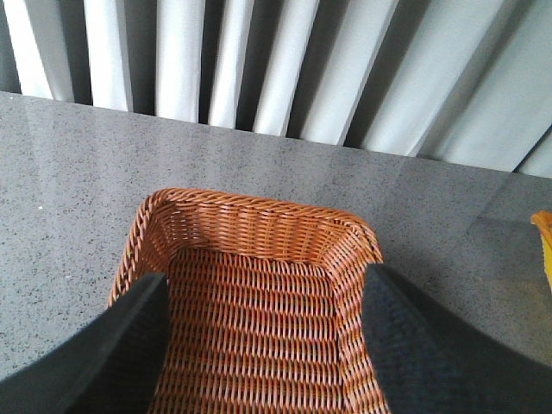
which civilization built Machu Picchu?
The Inca built Machu Picchu.
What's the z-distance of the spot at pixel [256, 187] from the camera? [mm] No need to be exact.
around 565 millimetres
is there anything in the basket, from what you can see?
looks empty
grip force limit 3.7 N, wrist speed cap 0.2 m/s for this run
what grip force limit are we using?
The grip force limit is 3.7 N.
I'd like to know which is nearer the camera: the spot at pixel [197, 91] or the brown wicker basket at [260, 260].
the brown wicker basket at [260, 260]
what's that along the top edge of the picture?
It's a row of pale vertical slats or folds with dark gaps between them.
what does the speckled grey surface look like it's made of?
It looks like stone or a stone-effect laminate.
